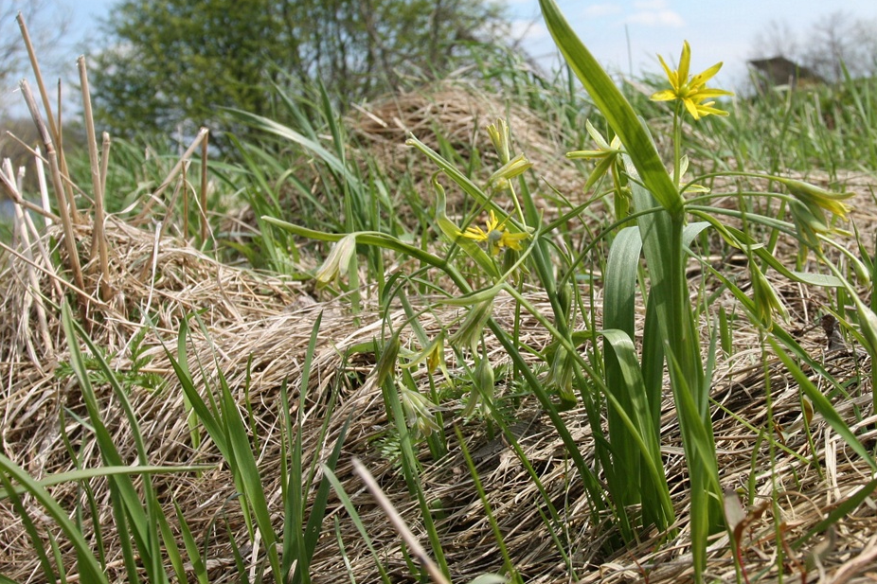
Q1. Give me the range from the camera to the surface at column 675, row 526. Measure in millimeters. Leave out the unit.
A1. 540

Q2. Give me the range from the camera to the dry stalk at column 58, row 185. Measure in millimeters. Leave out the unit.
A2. 866

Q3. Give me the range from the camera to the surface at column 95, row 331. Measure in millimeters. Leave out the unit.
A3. 910

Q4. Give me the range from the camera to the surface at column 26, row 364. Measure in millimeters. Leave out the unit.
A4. 895

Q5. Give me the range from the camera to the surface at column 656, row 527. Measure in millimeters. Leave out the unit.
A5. 550

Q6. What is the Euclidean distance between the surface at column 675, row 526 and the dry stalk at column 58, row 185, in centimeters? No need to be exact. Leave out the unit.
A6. 61

